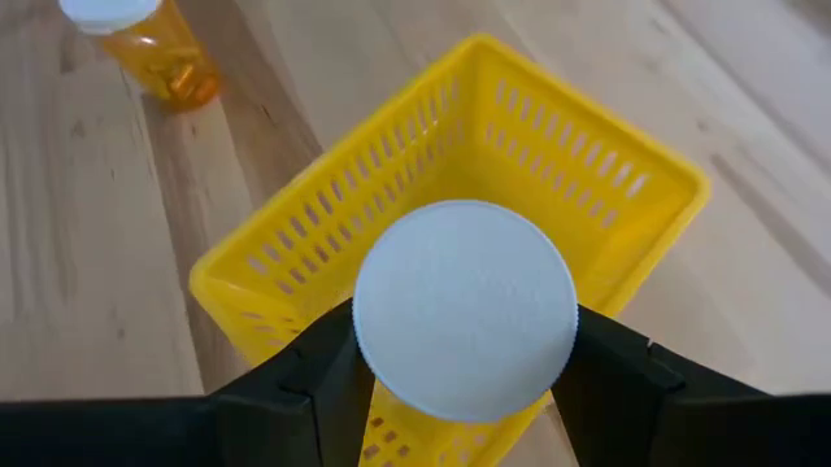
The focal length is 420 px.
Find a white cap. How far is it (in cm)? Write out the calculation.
Position in the image: (466, 311)
Opposite edges: (353, 311), (578, 311)
Span in the image = 578 − 353 = 225 px
Real span ≈ 4.3 cm
Distance = focal length × real span / span in the image = 420 × 4.3 / 225 = 8.0 cm
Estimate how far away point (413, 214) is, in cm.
8.6
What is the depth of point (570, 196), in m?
0.196
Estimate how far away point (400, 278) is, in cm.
8.2
